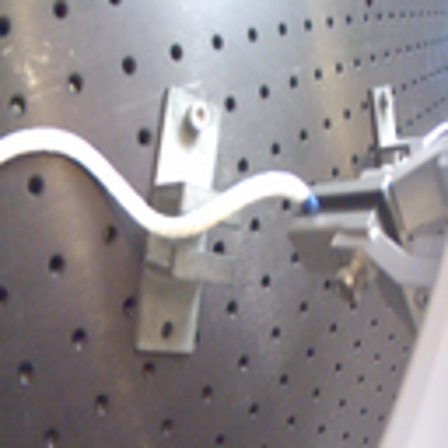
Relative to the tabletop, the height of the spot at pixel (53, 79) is 0.00m.
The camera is 0.15m above the tabletop.
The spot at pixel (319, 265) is 0.06m above the tabletop.
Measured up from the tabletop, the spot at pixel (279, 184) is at 0.06m.
